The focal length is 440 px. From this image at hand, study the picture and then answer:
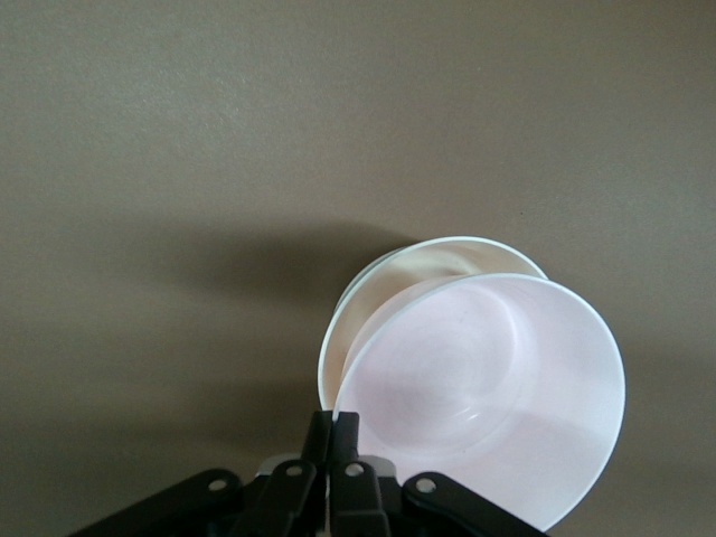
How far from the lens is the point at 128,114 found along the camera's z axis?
0.602ft

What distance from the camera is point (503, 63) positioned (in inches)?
8.56

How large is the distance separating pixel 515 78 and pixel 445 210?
7.5 cm

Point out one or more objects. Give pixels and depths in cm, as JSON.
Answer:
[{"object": "white bowl", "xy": [421, 258], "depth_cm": 22.4}]

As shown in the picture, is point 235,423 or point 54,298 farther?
point 235,423

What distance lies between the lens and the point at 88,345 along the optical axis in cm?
20.0

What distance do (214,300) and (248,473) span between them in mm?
101

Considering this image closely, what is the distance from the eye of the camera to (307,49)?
196 millimetres

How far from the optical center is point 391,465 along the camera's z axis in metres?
0.134

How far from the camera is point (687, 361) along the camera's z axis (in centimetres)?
29.2

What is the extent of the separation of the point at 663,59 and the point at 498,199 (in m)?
0.120

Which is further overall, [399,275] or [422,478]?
[399,275]

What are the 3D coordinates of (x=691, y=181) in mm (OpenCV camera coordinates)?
(199, -55, 259)

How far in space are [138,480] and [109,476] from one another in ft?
0.046

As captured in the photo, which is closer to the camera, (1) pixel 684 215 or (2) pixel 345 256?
(2) pixel 345 256

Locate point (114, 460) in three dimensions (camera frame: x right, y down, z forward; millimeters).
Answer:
(-125, 95, 218)

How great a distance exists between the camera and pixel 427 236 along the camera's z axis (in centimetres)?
23.0

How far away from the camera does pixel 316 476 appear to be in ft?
0.383
